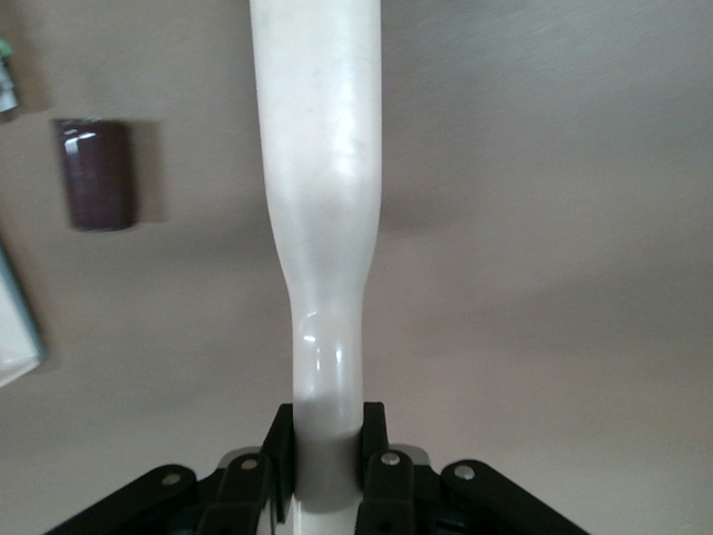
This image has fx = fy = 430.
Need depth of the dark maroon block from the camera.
roughly 198 mm
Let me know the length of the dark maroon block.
roughly 52 mm
